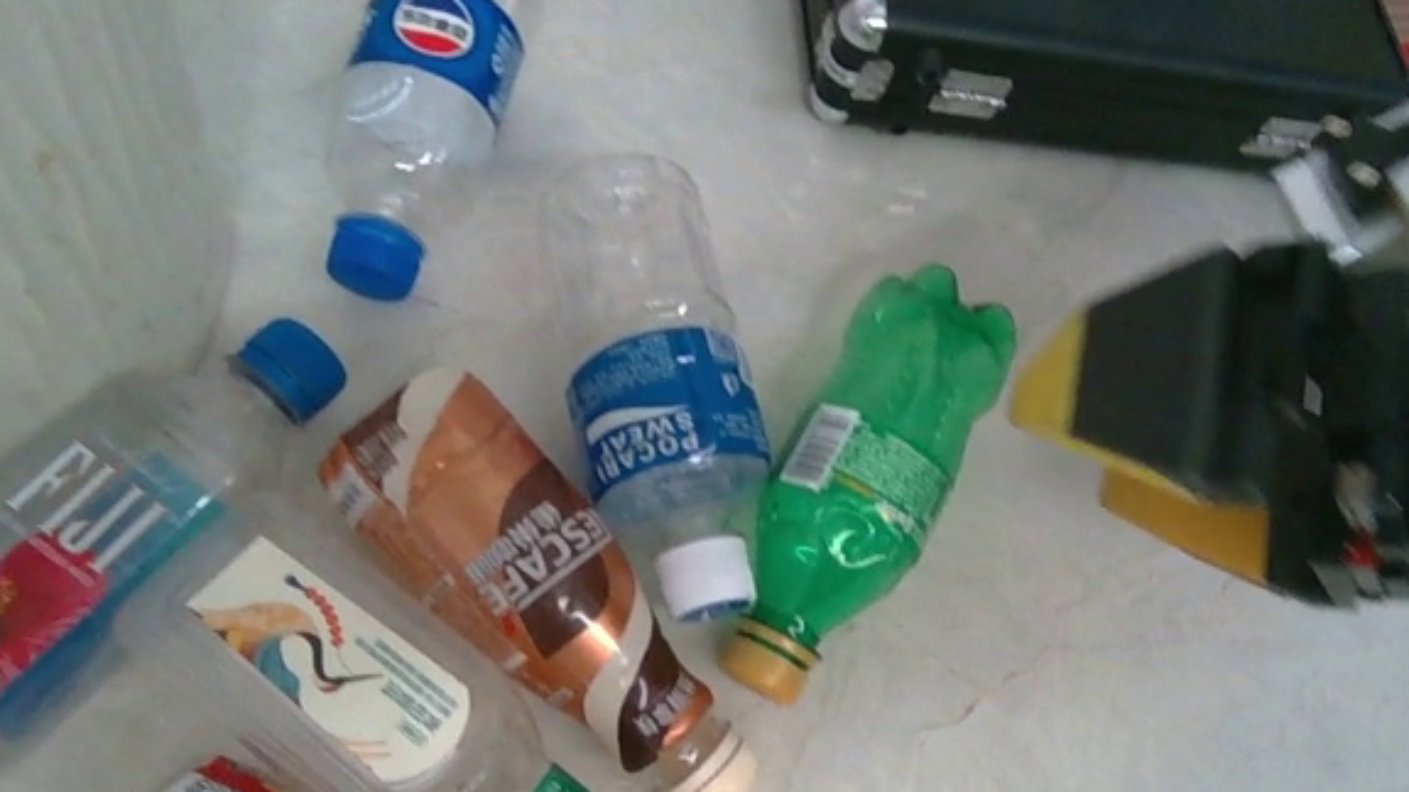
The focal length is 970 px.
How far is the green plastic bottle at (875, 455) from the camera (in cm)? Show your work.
Real size ≈ 15.5 cm
Endpoints: (755, 687), (958, 298)
Size in the image = √((958 - 755)² + (687 - 298)²) = 439 px
Distance = focal length · real size / size in the image = 970 · 15.5 / 439 = 34.2 cm
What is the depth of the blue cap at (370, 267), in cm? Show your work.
Real size ≈ 2.9 cm
Endpoints: (361, 295), (387, 218)
Size in the image = √((387 - 361)² + (295 - 218)²) = 81 px
Distance = focal length · real size / size in the image = 970 · 2.9 / 81 = 34.7 cm
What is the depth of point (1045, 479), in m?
0.41
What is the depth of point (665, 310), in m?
0.32
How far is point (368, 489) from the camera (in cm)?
27.8
